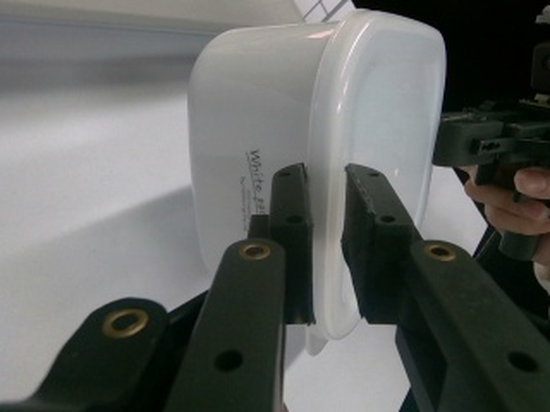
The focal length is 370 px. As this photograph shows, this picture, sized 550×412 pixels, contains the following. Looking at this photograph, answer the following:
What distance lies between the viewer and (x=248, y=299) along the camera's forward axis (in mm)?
64

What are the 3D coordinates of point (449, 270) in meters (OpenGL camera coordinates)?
(0.033, -0.012, -0.068)

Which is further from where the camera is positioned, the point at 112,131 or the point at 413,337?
the point at 112,131

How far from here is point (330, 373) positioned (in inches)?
9.09

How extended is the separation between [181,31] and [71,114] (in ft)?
0.38

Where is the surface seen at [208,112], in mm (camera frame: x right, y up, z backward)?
(-28, 41, -164)

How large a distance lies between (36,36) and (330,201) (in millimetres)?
187

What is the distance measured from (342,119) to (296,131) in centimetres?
2.1

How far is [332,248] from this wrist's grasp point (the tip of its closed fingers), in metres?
0.01

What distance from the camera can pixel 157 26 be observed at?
0.832 ft

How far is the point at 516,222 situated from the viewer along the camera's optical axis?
246mm

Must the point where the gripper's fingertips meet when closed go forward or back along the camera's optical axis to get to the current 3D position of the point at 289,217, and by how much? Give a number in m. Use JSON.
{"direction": "back", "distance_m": 0.024}

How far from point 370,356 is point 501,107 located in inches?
7.51

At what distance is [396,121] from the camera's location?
0.17m

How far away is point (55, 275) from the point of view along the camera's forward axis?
0.16m

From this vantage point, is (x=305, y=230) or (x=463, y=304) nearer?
(x=463, y=304)

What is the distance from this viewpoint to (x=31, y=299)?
0.15m

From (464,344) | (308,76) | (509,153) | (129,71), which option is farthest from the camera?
(129,71)

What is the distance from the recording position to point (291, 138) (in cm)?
13.5

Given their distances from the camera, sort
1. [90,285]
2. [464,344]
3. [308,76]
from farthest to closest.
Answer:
[90,285] > [308,76] > [464,344]

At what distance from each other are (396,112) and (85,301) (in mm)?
161

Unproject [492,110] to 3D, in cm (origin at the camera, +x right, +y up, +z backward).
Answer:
(13.7, 6.0, -22.5)

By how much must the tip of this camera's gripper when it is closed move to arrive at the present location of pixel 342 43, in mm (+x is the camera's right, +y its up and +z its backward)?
(4, 54, -8)

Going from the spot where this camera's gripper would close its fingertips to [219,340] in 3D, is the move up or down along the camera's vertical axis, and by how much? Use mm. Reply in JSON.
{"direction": "down", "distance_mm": 18}

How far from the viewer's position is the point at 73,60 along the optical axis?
21.1 cm

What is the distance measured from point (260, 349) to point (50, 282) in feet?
0.46

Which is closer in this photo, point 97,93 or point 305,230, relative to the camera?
point 305,230
